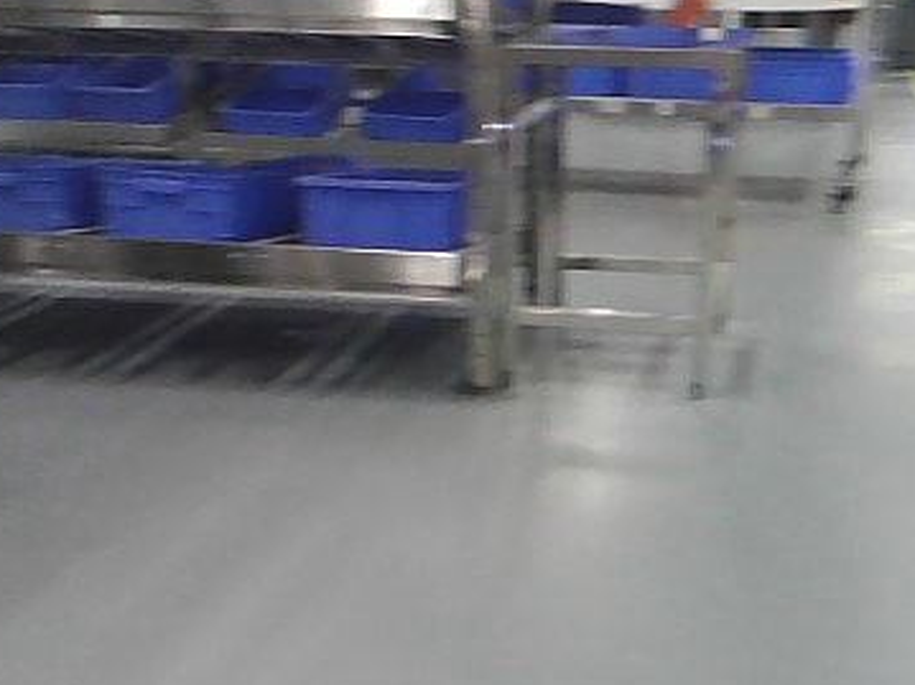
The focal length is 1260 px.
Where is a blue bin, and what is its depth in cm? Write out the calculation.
Pixel: (391, 210)
Opposite edges: (299, 208), (465, 208)
Size in the image = 465 - 299 = 166 px
Physical size ≈ 36.9 cm
Depth = focal length * physical size / size in the image = 1260 * 36.9 / 166 = 280.1 cm
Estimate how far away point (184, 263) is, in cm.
295.8
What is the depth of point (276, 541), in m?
2.29
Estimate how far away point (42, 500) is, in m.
2.45
